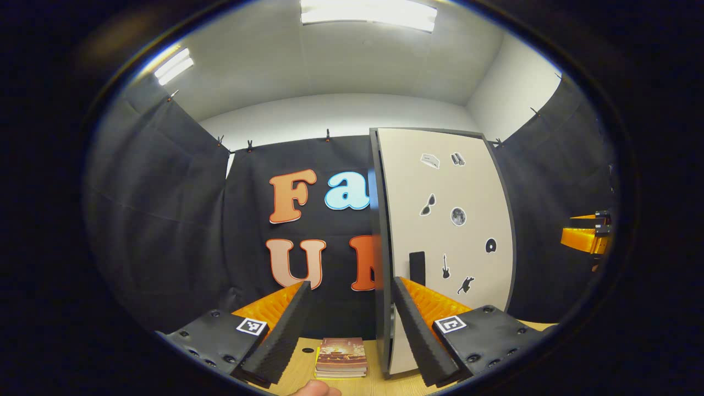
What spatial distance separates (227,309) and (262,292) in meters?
0.256

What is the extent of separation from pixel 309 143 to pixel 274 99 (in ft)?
5.043

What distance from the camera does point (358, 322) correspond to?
2.205ft

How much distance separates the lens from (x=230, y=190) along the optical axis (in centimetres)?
89.7

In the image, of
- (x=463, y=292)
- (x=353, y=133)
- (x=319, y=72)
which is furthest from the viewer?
(x=319, y=72)

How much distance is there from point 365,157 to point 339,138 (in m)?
0.263

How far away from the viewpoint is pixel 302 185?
0.947 meters

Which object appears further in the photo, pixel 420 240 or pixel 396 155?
pixel 396 155

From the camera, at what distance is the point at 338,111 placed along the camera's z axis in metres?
1.782

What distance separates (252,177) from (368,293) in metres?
0.986

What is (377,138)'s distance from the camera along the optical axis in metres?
0.490

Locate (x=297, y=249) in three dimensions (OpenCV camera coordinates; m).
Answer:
(-0.260, 0.280, 0.806)

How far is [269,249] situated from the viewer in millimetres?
808

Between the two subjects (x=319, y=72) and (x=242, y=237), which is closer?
(x=242, y=237)

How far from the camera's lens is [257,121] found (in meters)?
1.774

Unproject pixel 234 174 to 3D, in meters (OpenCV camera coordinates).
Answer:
(-0.752, -0.186, 0.948)

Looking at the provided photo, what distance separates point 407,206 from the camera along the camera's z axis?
0.395 metres
